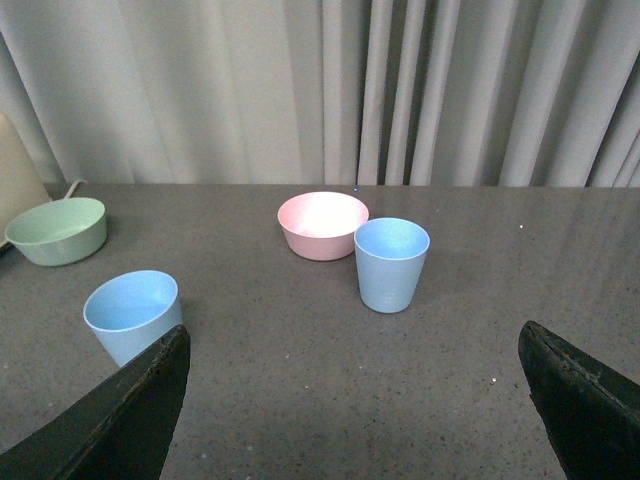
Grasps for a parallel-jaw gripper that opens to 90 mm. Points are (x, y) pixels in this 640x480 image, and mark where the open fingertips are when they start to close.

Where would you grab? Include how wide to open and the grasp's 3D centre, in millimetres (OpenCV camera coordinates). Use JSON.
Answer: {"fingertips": [[345, 267], [426, 286]], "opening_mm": 86, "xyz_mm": [66, 33, 411]}

